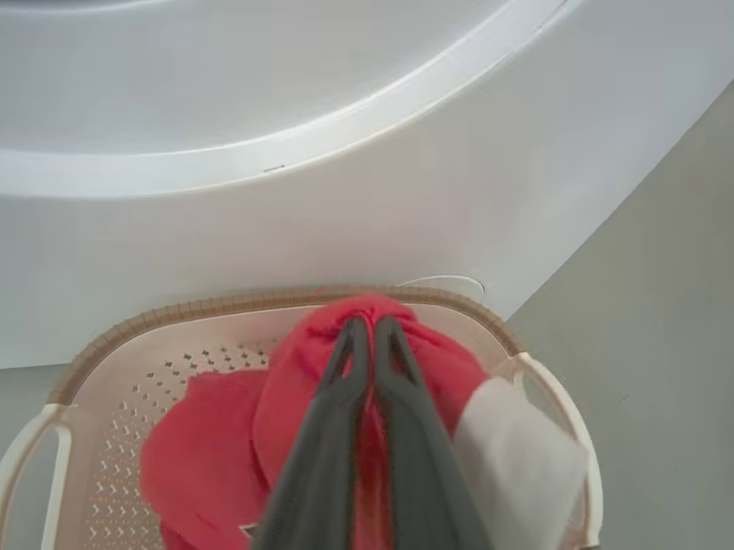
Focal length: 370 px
**Question:** How long would a straight line from the surface at column 298, row 106 to the surface at column 174, row 22 be (inches)?
**Answer:** approximately 2.3 inches

**Question:** What's the distance from my viewpoint to the surface at column 298, row 106 (inches)?
**Answer:** approximately 6.9 inches

**Question:** Which is further into the scene, the surface at column 34, row 261 or the surface at column 174, row 22?
**Answer:** the surface at column 34, row 261

**Question:** Could you work out the distance between the surface at column 297, row 56 and the surface at column 376, row 65 (inches)?
**Answer:** approximately 1.4 inches

**Question:** How far off is the surface at column 99, row 129 from whoever took this picture (inches)?
**Answer:** approximately 6.9 inches

